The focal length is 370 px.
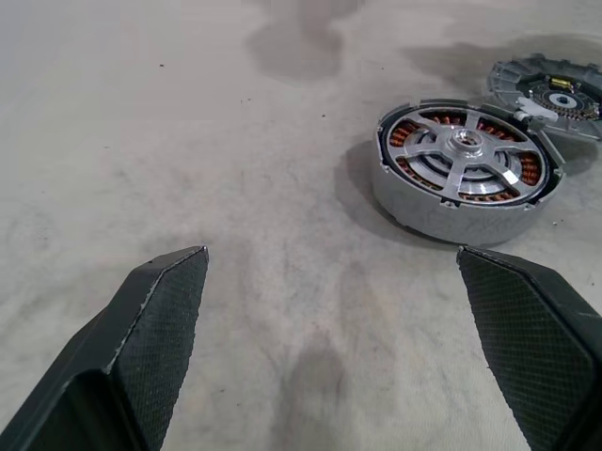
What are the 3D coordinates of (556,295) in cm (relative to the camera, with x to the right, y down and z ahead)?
(4.8, 1.3, 6.9)

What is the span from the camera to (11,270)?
6.72 inches

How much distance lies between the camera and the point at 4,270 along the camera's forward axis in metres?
0.171

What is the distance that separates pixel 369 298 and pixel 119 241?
0.408 feet

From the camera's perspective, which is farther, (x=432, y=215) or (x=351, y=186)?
(x=351, y=186)

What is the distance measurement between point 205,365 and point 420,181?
12.6cm

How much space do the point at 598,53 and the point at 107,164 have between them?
417 mm

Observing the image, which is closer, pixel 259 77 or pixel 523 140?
pixel 523 140

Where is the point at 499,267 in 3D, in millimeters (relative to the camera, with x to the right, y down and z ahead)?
(45, 9, 83)

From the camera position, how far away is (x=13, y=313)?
0.156 meters

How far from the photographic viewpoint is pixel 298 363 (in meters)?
0.143

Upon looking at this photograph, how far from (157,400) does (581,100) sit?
0.920ft

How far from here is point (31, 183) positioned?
0.211 metres

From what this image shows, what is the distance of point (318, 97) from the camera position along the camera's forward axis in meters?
0.273

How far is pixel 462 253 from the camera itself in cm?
10.3

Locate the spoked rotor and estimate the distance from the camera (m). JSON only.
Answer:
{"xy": [464, 159], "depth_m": 0.182}

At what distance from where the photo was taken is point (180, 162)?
22.3 cm

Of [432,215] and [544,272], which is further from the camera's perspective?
[432,215]
